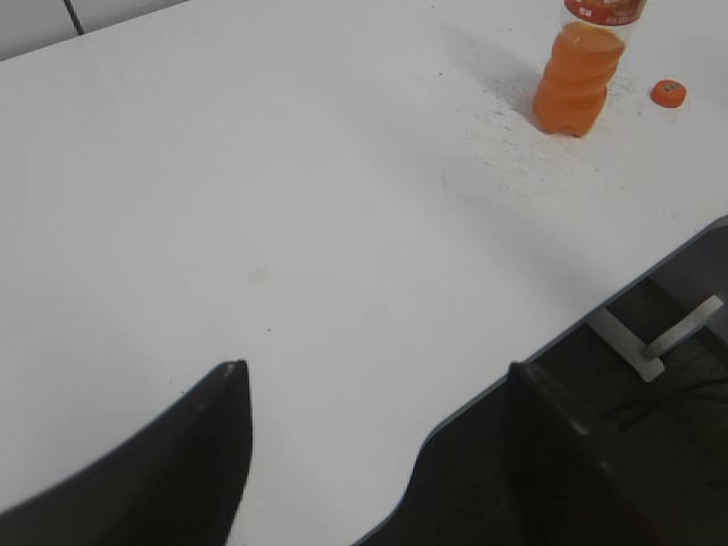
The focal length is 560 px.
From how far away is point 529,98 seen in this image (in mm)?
593

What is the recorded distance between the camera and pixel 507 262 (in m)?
0.46

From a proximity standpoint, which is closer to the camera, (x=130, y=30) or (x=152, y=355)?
(x=152, y=355)

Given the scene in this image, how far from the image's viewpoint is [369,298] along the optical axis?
432 mm

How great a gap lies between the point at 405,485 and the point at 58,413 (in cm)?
23.3

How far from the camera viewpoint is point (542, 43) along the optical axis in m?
0.66

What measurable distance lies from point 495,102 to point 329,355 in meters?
0.34

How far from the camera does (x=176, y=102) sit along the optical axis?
58.6 cm

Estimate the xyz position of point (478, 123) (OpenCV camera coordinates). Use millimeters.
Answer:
(112, -136, 567)

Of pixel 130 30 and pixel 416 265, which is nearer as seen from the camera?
pixel 416 265

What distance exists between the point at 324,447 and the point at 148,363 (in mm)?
141

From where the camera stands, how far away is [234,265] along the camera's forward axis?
453 millimetres

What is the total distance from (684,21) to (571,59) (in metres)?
0.31

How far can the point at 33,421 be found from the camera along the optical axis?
1.217 ft

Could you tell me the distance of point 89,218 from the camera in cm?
48.4

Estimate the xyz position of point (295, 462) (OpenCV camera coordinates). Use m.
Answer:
(-0.046, 0.130, 0.355)

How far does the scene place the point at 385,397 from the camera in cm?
38.2

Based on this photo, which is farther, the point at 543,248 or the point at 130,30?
the point at 130,30

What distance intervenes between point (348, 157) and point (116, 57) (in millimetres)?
313

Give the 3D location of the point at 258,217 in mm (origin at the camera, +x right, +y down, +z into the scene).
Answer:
(-95, -34, 486)

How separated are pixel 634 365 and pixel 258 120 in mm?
894
